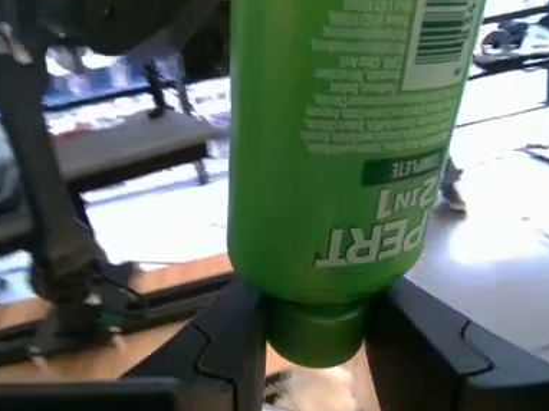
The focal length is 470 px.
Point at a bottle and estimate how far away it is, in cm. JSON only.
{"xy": [360, 114], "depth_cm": 6.8}
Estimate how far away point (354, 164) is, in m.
0.071
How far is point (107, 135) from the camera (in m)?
1.244
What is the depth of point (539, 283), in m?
1.938
